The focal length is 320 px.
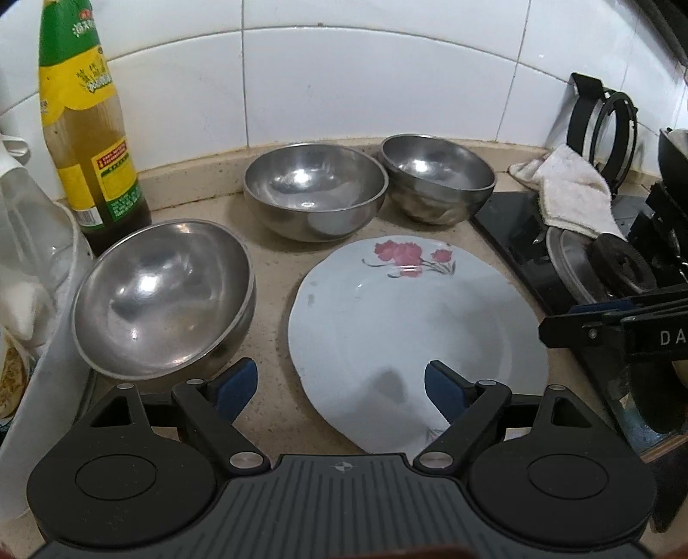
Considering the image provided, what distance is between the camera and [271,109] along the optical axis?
0.881 ft

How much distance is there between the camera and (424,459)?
0.061 meters

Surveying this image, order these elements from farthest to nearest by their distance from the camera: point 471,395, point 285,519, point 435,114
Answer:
point 435,114, point 471,395, point 285,519

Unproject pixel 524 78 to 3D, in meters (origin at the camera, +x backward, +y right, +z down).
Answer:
(-0.305, 0.240, -0.279)

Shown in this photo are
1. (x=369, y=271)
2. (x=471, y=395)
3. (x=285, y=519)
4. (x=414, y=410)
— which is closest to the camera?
(x=285, y=519)

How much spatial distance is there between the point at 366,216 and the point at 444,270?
73mm

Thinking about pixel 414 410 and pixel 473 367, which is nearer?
pixel 414 410

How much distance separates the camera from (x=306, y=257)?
0.829 ft

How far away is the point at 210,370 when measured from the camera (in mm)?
144

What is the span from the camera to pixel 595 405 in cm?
17.5

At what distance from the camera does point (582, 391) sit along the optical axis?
7.21 inches

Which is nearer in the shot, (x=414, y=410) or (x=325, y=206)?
(x=414, y=410)

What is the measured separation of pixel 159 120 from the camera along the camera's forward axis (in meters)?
0.232

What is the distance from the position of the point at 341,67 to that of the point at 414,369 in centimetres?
27.3

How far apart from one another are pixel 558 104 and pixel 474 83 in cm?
18.4

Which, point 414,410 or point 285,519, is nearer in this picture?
point 285,519

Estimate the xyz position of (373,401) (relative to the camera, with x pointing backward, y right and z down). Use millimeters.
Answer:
(-167, 17, 60)

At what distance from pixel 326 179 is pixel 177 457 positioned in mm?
256

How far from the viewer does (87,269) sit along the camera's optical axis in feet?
0.551

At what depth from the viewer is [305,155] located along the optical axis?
27.2 cm

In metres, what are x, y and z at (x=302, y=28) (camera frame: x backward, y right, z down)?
(-0.214, -0.035, -0.233)

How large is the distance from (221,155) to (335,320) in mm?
207

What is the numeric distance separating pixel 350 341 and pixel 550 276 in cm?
20.3
